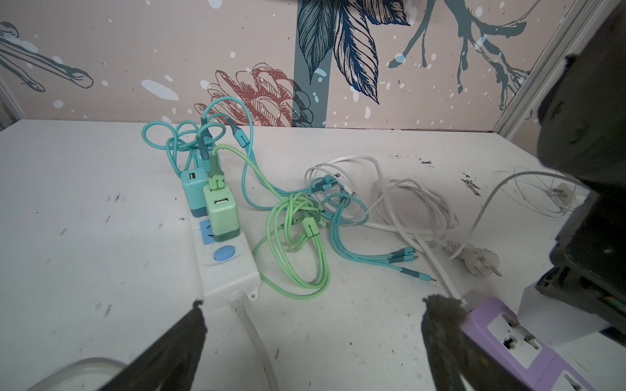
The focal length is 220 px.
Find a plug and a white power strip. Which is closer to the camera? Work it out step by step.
Plug: at (481, 259), depth ≈ 26.6 cm
White power strip: at (229, 272), depth ≈ 20.8 cm
Compare the depths: 20.8 < 26.6
Closer to the camera: white power strip
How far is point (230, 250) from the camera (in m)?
0.22
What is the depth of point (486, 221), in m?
0.36
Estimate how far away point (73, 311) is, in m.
0.20
